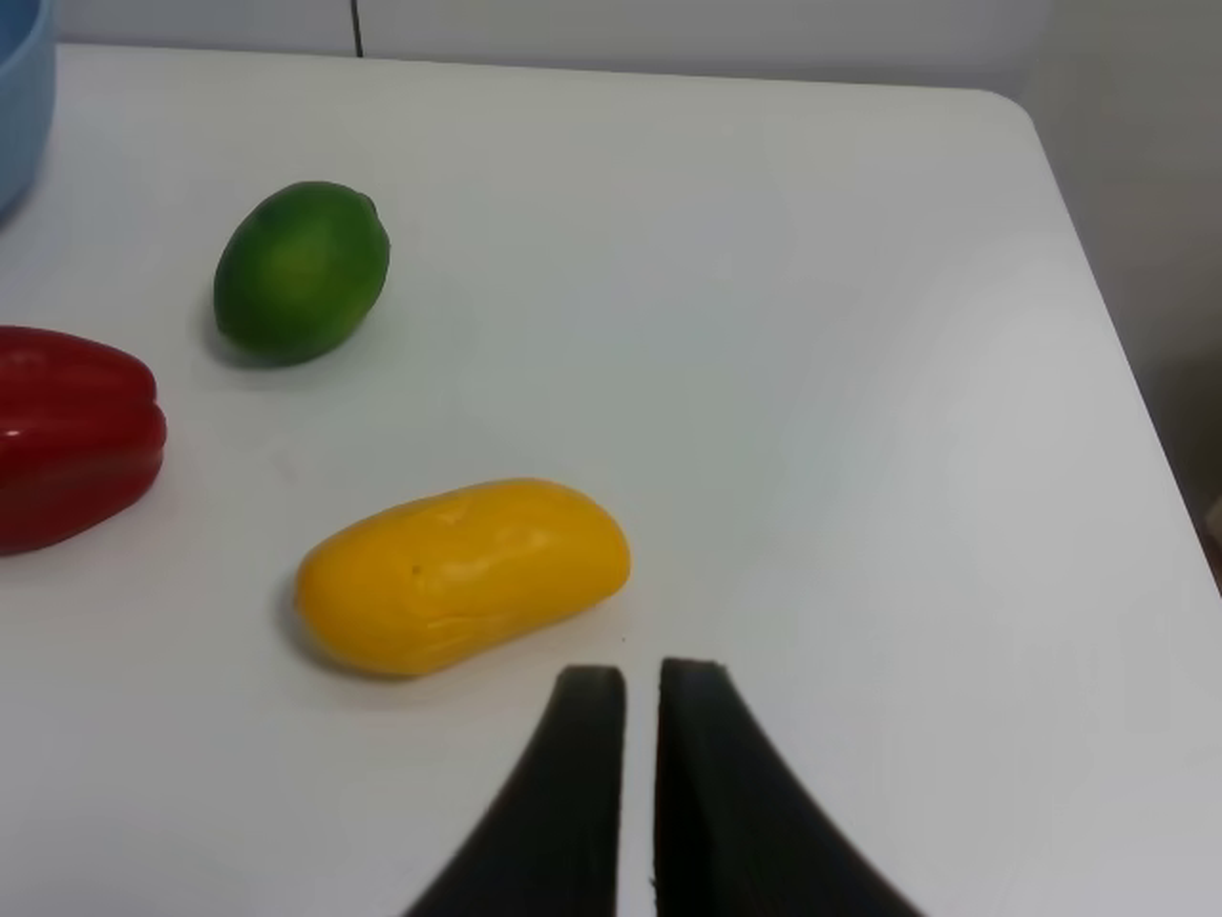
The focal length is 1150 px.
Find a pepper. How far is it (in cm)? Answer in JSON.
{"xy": [67, 430], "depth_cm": 38.9}
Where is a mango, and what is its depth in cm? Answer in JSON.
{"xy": [463, 575], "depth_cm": 37.0}
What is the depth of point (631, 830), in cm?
36.2
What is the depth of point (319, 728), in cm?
37.9
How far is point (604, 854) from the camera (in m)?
0.084
